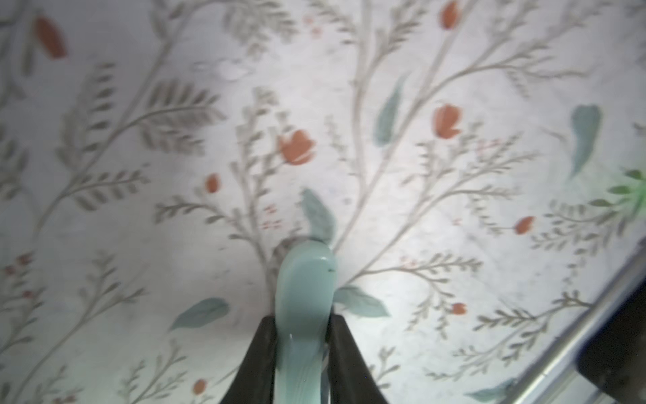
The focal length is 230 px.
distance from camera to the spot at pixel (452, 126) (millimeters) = 85
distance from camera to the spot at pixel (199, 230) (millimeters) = 82
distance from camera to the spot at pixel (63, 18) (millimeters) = 65
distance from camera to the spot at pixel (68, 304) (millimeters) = 85
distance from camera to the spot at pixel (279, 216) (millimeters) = 83
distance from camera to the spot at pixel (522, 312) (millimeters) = 109
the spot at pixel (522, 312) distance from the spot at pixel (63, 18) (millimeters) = 205
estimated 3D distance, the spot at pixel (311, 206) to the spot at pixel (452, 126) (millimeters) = 60
